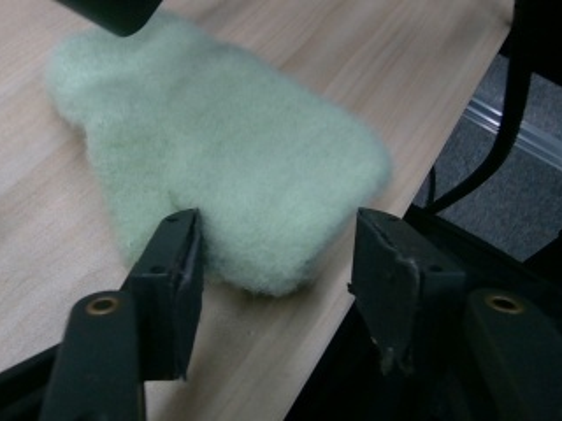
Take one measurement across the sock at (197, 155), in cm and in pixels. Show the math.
Real size ≈ 7.1 cm
Opposite edges: (130, 266), (257, 58)
Apparent size = √((257 - 130)² + (266 - 58)²) = 244 px
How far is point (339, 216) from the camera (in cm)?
9.3
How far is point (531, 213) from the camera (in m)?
0.813
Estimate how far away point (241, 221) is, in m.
0.090
